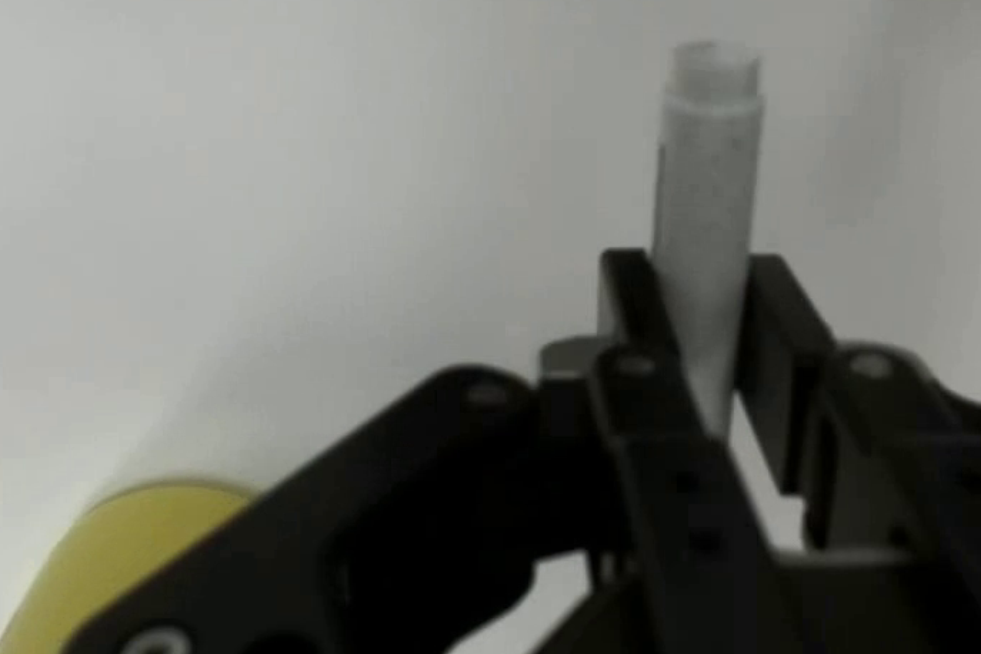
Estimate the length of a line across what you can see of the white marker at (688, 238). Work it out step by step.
Actual size ≈ 1.5 cm
Opposite edges: (653, 235), (750, 244)
Size in the image = √((750 − 653)² + (244 − 235)²) = 97 px
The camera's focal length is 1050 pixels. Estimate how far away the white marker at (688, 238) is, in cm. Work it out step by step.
Distance = focal length × actual size ÷ size in the image = 1050 × 1.5 ÷ 97 = 16.2 cm
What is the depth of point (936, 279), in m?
0.309
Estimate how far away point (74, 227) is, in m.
0.278
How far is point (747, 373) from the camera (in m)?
0.158
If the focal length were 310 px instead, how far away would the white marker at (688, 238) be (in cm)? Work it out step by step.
Distance = focal length × actual size ÷ size in the image = 310 × 1.5 ÷ 97 = 4.8 cm
